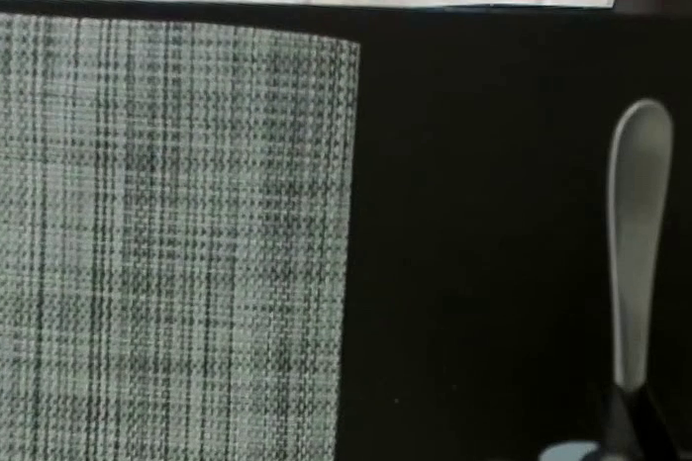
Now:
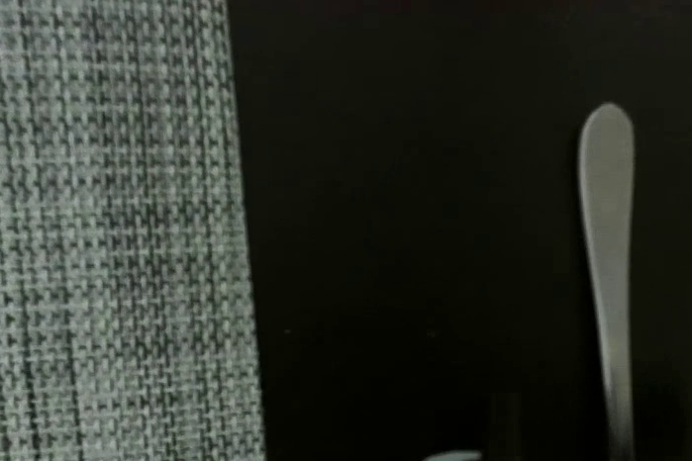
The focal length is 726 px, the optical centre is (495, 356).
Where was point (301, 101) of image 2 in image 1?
[393, 122]
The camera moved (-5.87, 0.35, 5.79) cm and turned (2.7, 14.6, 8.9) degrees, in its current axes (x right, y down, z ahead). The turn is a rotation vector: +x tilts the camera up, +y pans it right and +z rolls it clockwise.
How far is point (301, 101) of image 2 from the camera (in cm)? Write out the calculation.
Match in image 1: (393, 122)
Lens distortion: small
Corrected for the turn = (393, 122) rotated by (-2.7, -14.6, -8.9) degrees = (161, 177)
Parallax in x = 161 - 301 = -140 px
Pixels from centre = 161 - 495 = -334 px
Depth = (focal length * move right - pixels from centre * move ahead) / parallax = (726 * (-5.87) - (-334) * 5.79) / (-140) = (-4261.62 - (-1933.86)) / (-140) = -2327.76 / (-140) = 16.6 cm
